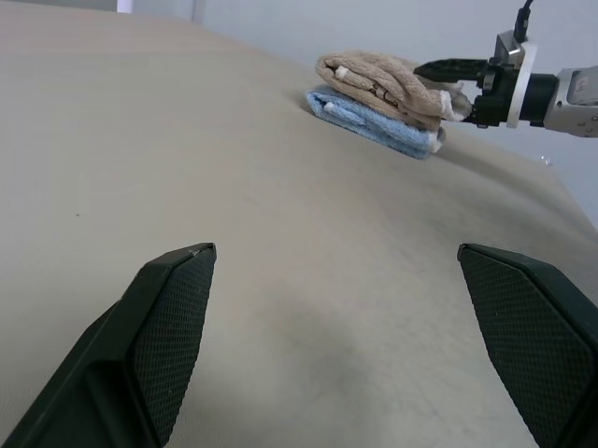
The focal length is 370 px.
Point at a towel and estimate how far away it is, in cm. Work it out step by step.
Pixel: (331, 106)
Edge pixels: (307, 97), (440, 147)
Size in the image = sqrt((440 - 307)^2 + (147 - 97)^2) = 142 px
Actual size ≈ 16.9 cm
Depth = focal length * actual size / size in the image = 370 * 16.9 / 142 = 44.0 cm
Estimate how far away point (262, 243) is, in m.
0.205
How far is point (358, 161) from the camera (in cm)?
37.1
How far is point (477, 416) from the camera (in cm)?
14.7
